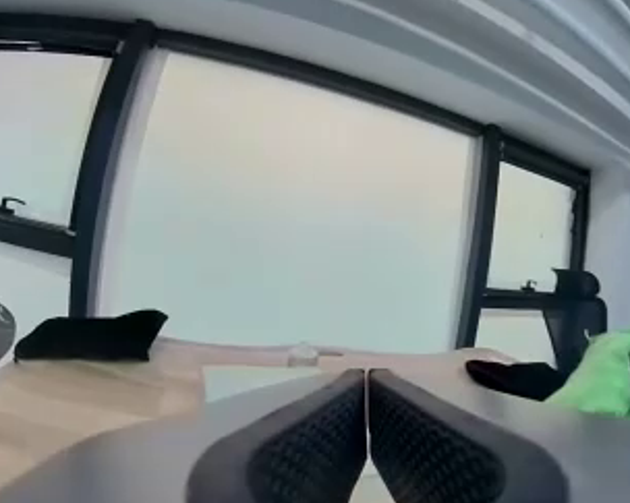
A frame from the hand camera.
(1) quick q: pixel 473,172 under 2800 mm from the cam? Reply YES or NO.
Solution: YES
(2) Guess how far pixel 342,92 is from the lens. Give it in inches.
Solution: 47.4
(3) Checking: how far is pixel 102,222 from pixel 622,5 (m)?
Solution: 1.988
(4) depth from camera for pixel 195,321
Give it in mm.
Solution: 1204
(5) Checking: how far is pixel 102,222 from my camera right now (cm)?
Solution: 107.4
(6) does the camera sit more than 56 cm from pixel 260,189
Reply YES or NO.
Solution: YES
